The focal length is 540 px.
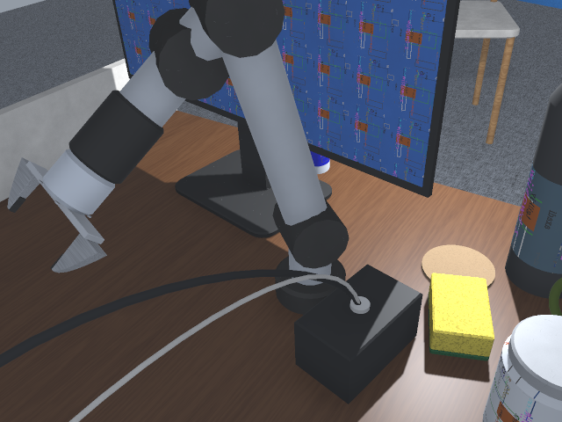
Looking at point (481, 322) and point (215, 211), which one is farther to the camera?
point (215, 211)

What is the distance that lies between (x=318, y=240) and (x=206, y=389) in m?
0.20

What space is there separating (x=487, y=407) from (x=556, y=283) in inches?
6.32

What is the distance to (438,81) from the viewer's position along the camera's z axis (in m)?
0.55

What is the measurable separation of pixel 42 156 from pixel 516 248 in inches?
29.76

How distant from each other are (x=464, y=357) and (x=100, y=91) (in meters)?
0.76

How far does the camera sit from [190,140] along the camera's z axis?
1.03 metres

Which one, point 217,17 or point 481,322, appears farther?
point 481,322

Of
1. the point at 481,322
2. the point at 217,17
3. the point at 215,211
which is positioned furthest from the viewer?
the point at 215,211

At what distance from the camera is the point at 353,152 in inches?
26.44

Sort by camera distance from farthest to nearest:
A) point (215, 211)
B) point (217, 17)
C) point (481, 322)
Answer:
point (215, 211)
point (481, 322)
point (217, 17)

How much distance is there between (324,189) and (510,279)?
0.992ft

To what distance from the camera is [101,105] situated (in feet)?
1.61

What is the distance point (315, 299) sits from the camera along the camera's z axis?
0.62m

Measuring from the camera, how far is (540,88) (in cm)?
263.0

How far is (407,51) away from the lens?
555 mm

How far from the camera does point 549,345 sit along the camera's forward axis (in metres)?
0.44

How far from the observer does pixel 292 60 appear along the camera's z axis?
0.67m

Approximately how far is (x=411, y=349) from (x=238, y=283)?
0.23 meters

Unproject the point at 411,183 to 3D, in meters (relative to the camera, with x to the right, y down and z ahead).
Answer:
(0.152, -0.032, 0.630)

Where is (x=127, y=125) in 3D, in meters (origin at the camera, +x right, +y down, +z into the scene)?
(-0.138, -0.077, 0.480)

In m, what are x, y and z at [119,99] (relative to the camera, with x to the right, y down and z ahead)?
(-0.145, -0.100, 0.480)
